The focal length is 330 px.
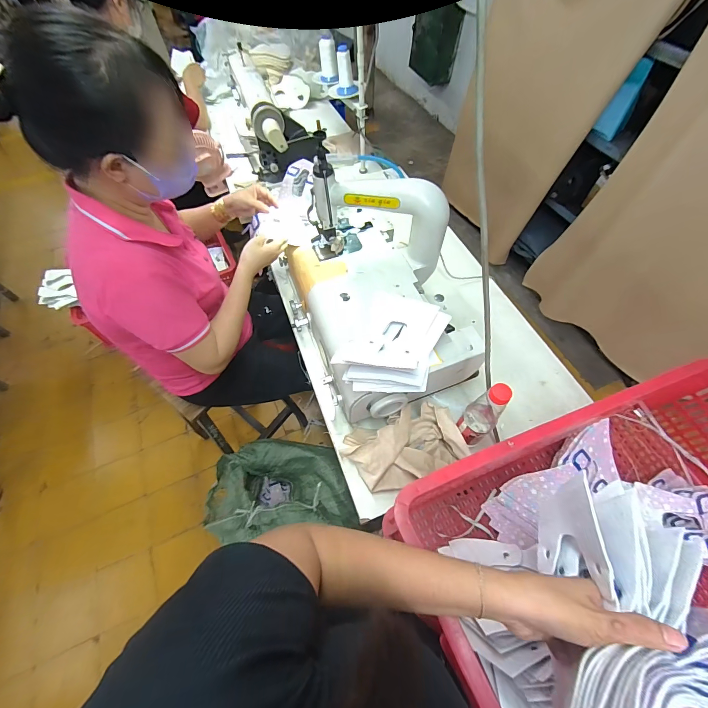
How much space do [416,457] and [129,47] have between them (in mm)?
718

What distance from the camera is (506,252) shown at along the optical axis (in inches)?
70.74

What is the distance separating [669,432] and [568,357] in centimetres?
103.5

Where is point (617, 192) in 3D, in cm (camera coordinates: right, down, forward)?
(93.4, -57.4, 118.0)

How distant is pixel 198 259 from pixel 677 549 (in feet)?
2.674

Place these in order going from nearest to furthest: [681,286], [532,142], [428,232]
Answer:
[428,232] < [681,286] < [532,142]

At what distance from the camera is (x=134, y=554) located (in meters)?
1.229

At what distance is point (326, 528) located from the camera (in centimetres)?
34.0

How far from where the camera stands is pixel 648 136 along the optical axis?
3.501ft

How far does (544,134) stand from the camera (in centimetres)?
132.9

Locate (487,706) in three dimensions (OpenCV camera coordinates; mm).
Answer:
(134, 352, 332)

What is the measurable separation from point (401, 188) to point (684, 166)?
1.035 metres

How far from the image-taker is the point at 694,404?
1.936 ft

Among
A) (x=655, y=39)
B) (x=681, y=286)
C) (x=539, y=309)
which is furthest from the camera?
(x=539, y=309)

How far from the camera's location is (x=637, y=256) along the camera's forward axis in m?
1.226

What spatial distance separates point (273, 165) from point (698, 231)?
1.407m

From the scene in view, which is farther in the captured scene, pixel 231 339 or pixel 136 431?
pixel 136 431

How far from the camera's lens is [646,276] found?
125.6cm

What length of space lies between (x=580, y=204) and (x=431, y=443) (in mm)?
1366

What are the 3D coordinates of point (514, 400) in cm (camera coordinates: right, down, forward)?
(33.9, 9.9, 70.3)

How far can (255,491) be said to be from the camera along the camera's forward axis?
3.349ft

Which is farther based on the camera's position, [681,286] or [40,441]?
[40,441]
